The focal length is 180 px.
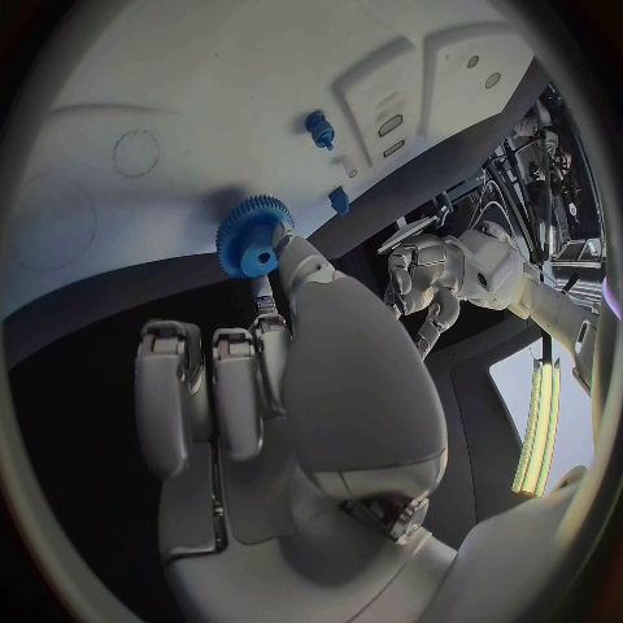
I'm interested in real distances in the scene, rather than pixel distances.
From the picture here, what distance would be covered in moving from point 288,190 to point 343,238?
0.307m

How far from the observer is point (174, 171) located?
6.7 centimetres

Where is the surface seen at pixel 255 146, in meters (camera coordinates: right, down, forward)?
(-0.031, -0.080, 0.084)

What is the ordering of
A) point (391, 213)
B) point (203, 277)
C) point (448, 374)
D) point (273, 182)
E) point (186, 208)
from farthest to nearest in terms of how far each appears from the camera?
point (448, 374) > point (391, 213) > point (203, 277) > point (273, 182) > point (186, 208)

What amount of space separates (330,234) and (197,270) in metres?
0.256

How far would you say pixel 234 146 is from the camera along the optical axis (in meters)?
0.077

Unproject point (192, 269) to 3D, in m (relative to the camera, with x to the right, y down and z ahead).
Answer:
(-0.134, -0.040, 0.178)

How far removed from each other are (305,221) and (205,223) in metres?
0.135

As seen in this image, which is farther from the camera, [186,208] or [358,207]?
[358,207]

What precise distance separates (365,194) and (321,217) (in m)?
0.075

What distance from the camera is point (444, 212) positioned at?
98.9cm

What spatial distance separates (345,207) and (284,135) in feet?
0.352

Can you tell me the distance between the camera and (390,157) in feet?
0.470

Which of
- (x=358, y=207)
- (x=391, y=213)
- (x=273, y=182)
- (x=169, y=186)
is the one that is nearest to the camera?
(x=169, y=186)

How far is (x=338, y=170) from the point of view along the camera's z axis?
14.7 cm

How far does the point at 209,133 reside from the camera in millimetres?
61

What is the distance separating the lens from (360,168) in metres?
0.156

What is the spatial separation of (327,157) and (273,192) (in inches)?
2.06

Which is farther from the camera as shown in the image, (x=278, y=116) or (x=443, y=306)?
(x=443, y=306)

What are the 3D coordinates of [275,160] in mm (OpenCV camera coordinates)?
(-21, -84, 103)

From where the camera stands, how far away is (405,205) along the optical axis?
395mm

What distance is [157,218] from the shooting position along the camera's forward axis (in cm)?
8.3

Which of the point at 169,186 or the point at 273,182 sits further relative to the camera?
the point at 273,182
